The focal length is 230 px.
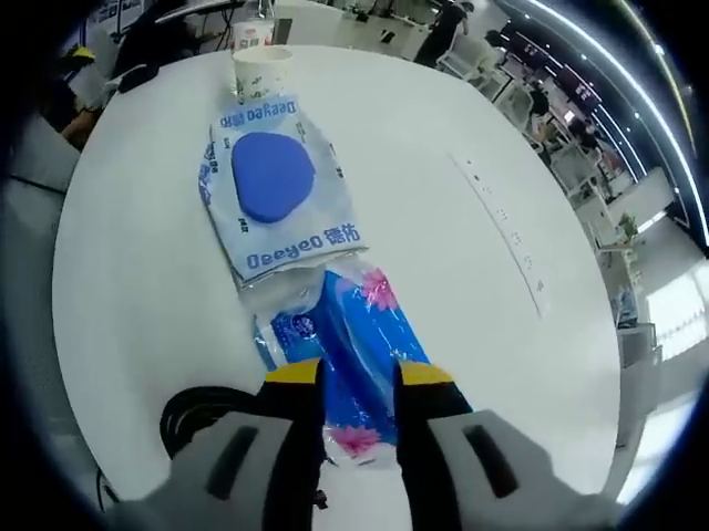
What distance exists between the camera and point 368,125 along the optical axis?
285mm

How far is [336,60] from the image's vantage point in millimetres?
378

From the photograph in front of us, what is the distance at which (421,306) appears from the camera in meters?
0.198

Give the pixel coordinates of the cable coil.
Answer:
[199, 415]

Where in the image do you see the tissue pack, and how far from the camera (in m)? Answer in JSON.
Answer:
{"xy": [355, 332], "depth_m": 0.135}

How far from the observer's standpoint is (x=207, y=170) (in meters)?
0.178

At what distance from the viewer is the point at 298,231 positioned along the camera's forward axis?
176 mm

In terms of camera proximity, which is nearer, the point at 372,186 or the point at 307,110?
the point at 372,186

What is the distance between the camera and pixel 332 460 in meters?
0.123

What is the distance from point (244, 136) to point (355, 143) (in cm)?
13.1

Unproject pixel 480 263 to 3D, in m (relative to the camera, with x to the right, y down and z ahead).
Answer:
(0.141, 0.004, 0.246)

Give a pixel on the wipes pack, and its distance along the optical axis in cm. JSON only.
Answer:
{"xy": [271, 183], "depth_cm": 18.5}

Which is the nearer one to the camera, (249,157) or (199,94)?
(249,157)

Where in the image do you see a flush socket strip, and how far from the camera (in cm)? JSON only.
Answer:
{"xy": [499, 232], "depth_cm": 28.5}

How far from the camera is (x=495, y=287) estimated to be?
0.790ft

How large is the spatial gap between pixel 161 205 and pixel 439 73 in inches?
34.84

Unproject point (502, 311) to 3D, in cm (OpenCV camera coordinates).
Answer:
(16.7, 5.9, 23.0)

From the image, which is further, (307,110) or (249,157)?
(307,110)

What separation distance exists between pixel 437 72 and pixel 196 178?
834 mm

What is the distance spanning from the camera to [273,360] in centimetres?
14.0

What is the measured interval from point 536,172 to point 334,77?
58.9 cm
